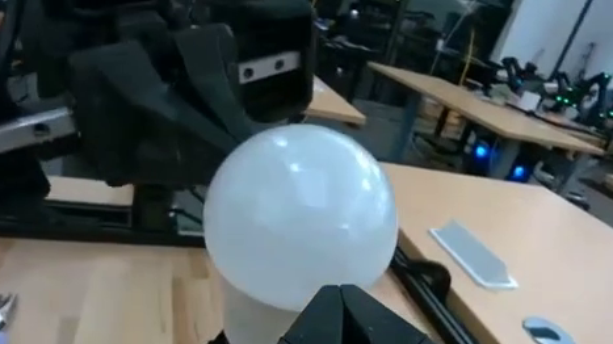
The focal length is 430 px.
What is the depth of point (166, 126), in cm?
16.4
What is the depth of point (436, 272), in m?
0.637
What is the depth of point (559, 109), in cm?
327.7
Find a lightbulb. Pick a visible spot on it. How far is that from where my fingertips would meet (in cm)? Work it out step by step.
Where the fingertips would meet: pixel (349, 303), depth: about 10.9 cm
Lightbulb: pixel (301, 221), depth: about 10.7 cm
Forward = object depth - fingertip depth = 10.7 - 10.9 = -0.2 cm
Right of the fingertips: about -1.2 cm
Down from the fingertips: about -2.1 cm
Total distance = sqrt(forward^2 + right^2 + down^2) = sqrt((-0.2)^2 + (-1.2)^2 + (-2.1)^2) = 2.4 cm
